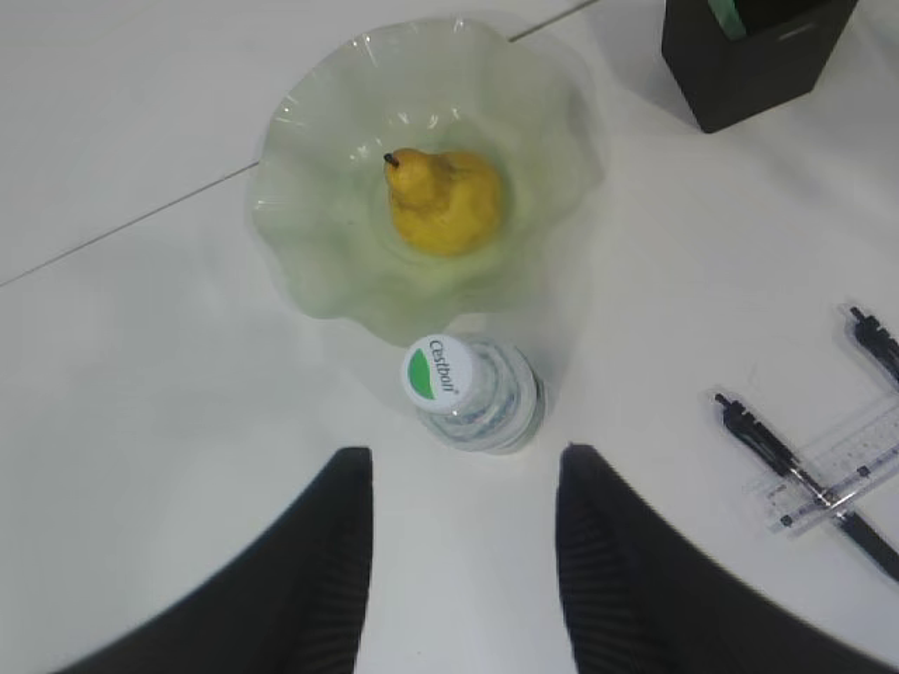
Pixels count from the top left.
Prompt: how far do the fingers have to go forward to get to the bottle at (475, 392)
Response: 14.5 centimeters or so.

Prompt: Need to know: does aligning with the black pen holder at (732, 80) require a leftward move of the jaws? Answer yes or no.
Response: no

Prompt: Which side of the fingers is the bottle at (475, 392) on, and how far over?
Response: Best guess: 0.7 centimeters to the right.

Prompt: In the robot's wrist image, does the tool tip move up or down to aim at the black pen holder at (732, 80)?
Response: Shift up, then it points at the black pen holder at (732, 80).

Prompt: 80 centimeters forward along the gripper axis — would that still leave it short of the black pen holder at (732, 80)? Answer yes or no.
Response: no

